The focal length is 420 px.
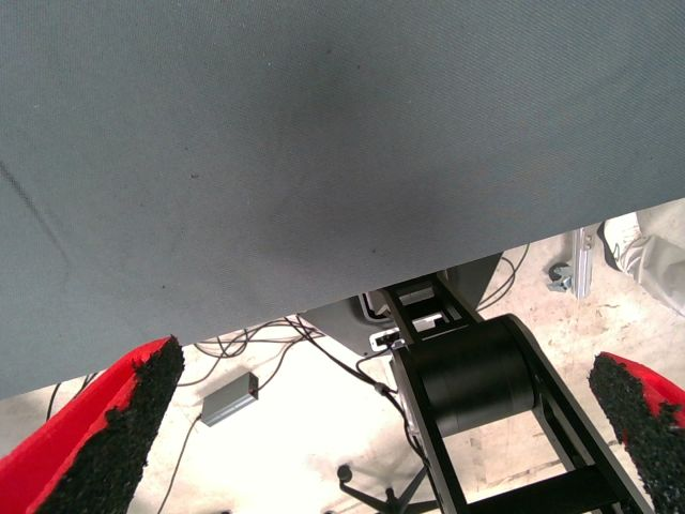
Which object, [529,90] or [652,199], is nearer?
[529,90]

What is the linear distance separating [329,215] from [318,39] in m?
0.077

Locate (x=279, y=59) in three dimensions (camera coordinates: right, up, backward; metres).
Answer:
(-0.028, 0.080, -0.163)

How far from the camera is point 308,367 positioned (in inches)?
57.24

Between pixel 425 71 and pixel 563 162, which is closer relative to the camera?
pixel 425 71

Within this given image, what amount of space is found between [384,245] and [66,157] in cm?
14.7

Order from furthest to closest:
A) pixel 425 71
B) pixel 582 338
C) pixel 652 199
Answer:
pixel 582 338
pixel 652 199
pixel 425 71

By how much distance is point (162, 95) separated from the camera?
0.163 m

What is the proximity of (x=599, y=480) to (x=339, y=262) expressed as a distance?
13.95 inches

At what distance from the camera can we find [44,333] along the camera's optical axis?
0.684 feet

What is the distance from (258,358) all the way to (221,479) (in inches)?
27.04

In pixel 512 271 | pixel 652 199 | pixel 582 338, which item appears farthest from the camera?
pixel 582 338

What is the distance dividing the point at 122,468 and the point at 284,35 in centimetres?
15.2

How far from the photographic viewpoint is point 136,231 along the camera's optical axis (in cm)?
19.0

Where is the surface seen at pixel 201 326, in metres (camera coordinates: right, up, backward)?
(-0.079, -0.035, -0.223)

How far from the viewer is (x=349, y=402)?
158.2cm

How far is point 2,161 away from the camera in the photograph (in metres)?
0.165

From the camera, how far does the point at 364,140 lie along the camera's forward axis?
18.7 cm

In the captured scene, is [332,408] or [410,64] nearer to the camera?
[410,64]

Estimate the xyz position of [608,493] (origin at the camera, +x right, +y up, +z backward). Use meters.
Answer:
(0.235, -0.211, -0.375)

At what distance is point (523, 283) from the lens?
1.397 metres

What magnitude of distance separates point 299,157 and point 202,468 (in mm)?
1789

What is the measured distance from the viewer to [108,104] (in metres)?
0.161
